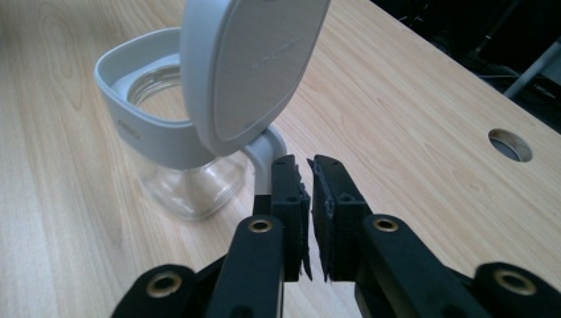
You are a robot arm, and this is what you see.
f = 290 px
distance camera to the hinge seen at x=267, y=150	152 mm
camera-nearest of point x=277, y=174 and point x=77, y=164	point x=277, y=174
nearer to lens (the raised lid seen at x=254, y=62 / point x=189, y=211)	the raised lid seen at x=254, y=62
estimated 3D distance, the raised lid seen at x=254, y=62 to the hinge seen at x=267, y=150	56 mm
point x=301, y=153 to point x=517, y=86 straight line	1592 mm
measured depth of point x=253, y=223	69 mm
